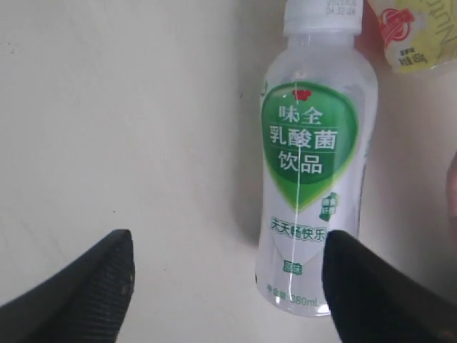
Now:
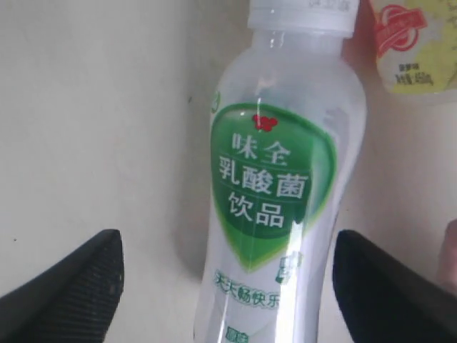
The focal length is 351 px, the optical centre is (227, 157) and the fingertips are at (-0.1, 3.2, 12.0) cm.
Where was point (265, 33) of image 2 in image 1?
[297, 36]
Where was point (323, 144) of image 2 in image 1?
[347, 106]
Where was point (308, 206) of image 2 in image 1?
[340, 154]
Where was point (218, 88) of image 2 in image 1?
[265, 78]
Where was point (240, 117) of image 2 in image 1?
[283, 94]
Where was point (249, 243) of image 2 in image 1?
[296, 189]
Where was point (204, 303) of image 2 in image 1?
[264, 246]
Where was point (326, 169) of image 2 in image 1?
[351, 126]
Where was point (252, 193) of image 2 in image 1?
[296, 148]
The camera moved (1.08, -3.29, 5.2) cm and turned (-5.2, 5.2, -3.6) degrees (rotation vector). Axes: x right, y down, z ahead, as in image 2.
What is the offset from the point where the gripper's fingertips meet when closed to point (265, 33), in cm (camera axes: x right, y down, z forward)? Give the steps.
Same point in image 1: (297, 36)
Lens distortion: small
Corrected for the turn = (297, 36) rotated by (5.2, -5.2, 3.6) degrees = (275, 5)
Disparity in y = 5 - 33 = -28 px
Pixels from centre = 5 - 157 = -152 px
Depth = (focal length × move down - pixels from centre × move ahead) / disparity = (351 × (-3.29) - (-152) × 5.2) / (-28) = (-1154.79 - (-790.4)) / (-28) = -364.39 / (-28) = 13.0 cm
Right of the camera = (x - centre x) × depth / focal length = (265 - 227) × 13.0 / 351 = 1.4 cm
Down from the camera = (y - centre y) × depth / focal length = (33 - 157) × 13.0 / 351 = -4.6 cm
From the fingertips = (right, down, depth) - fingertips = (1.4, -4.6, 13.0) - (-0.1, 3.2, 12.0) = (1.5, -7.8, 1.0) cm
Would closing now pinch that exact spot? no
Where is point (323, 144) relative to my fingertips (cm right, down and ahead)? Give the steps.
Same point in image 1: (347, 106)
Lens distortion: small
Corrected for the turn = (347, 106) rotated by (5.2, -5.2, 3.6) degrees = (318, 81)
Disparity in y = 81 - 144 = -63 px
Pixels from centre = 81 - 157 = -76 px
Depth = (focal length × move down - pixels from centre × move ahead) / disparity = (351 × (-3.29) - (-76) × 5.2) / (-63) = (-1154.79 - (-395.2)) / (-63) = -759.59 / (-63) = 12.1 cm
Right of the camera = (x - centre x) × depth / focal length = (323 - 227) × 12.1 / 351 = 3.3 cm
Down from the camera = (y - centre y) × depth / focal length = (144 - 157) × 12.1 / 351 = -0.4 cm
From the fingertips = (right, down, depth) - fingertips = (3.3, -0.4, 12.1) - (-0.1, 3.2, 12.0) = (3.4, -3.6, 0.1) cm
Would closing now pinch that exact spot? no
